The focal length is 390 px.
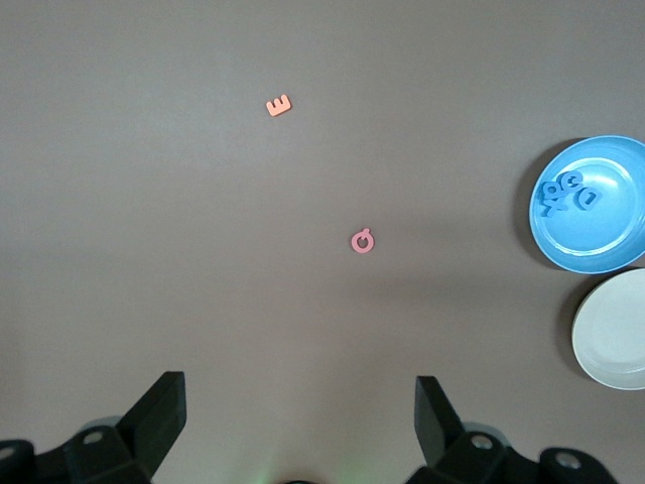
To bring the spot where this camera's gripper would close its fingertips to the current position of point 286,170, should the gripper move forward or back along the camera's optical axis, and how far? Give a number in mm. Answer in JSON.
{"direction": "forward", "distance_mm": 419}

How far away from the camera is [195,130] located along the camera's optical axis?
1.888 feet

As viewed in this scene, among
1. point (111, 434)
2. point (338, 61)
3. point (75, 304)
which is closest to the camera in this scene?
point (111, 434)

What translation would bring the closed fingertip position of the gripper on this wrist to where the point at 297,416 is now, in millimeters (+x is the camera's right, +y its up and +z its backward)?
(-37, -228, -499)

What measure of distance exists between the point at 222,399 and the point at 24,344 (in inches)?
13.60

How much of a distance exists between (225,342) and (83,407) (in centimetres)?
28.7

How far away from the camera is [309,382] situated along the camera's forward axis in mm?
649

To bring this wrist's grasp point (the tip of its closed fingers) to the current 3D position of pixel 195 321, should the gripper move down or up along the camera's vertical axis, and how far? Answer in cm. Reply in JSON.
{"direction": "down", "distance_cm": 6.0}

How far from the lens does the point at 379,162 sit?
576 millimetres

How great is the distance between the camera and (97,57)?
0.56m

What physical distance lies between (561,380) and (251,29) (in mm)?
725

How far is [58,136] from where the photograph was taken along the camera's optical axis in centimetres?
58.4

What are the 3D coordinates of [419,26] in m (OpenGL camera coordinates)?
(0.131, 0.305, -0.538)

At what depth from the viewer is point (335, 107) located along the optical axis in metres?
0.56

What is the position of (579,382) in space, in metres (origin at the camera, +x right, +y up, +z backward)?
(0.417, -0.224, -0.634)

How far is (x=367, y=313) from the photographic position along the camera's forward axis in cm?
62.2

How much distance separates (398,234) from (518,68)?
11.29 inches

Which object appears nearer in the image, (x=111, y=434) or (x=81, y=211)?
(x=111, y=434)

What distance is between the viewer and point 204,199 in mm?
595

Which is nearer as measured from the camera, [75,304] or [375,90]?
[375,90]

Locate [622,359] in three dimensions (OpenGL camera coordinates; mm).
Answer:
(474, -181, -618)

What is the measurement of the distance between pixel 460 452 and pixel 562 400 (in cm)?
68.0

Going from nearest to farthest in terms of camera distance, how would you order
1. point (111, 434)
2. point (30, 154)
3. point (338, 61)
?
point (111, 434), point (338, 61), point (30, 154)

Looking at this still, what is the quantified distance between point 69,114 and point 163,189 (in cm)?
17.5

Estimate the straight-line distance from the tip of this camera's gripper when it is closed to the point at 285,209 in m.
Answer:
0.45

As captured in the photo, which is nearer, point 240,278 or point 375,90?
point 375,90

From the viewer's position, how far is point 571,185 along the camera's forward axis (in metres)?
0.57
